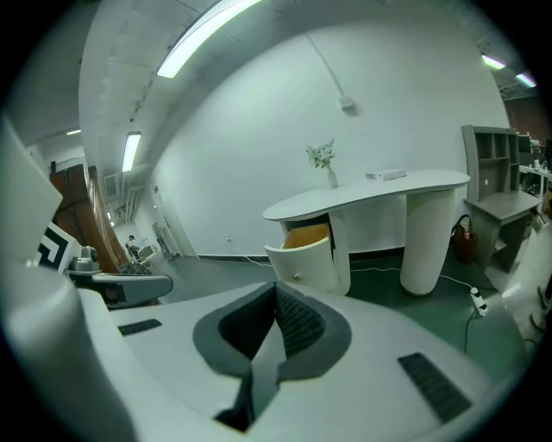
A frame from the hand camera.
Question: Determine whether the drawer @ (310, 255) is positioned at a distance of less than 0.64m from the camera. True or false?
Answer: True

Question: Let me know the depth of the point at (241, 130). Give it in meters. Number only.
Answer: 1.118

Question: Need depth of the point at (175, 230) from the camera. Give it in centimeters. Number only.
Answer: 270.3

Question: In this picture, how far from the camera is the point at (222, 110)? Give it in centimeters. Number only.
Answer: 110.5

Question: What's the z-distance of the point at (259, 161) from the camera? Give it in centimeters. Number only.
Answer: 117.6

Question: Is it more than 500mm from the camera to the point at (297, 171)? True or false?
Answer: True

